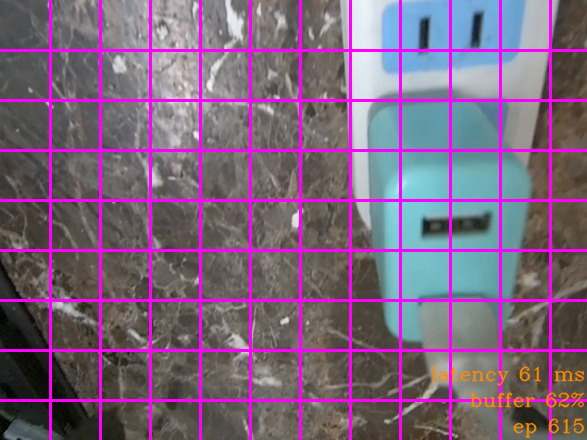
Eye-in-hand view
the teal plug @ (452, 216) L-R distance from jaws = 1.2 in to the right
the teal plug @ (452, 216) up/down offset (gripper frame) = 1.9 in up
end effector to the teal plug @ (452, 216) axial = 0.5 in
